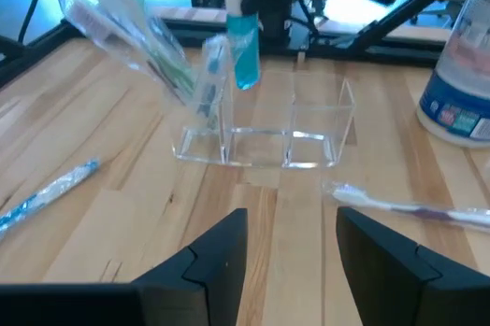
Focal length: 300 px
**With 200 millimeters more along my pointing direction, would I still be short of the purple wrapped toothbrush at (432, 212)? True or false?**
false

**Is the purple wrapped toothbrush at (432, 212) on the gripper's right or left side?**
I'm going with right.

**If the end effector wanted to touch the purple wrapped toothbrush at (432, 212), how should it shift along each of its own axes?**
Shift 144 millimeters to the right, 85 millimeters down and 154 millimeters forward.

